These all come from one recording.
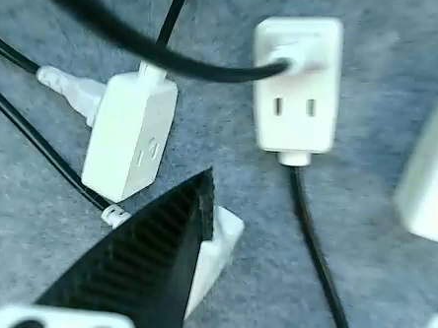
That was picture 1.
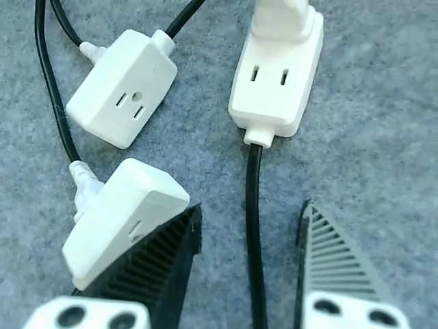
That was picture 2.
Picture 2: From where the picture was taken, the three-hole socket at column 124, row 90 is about 6 inches away.
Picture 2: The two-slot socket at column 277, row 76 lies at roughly 5 inches from the camera.
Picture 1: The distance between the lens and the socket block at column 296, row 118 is 6 inches.
